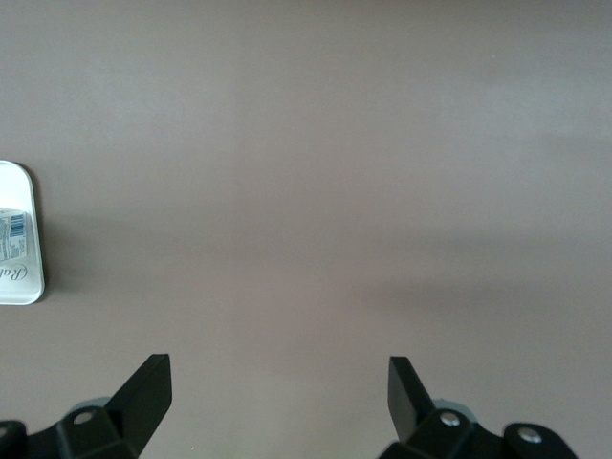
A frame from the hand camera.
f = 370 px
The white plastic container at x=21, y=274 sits 56.6cm from the camera.
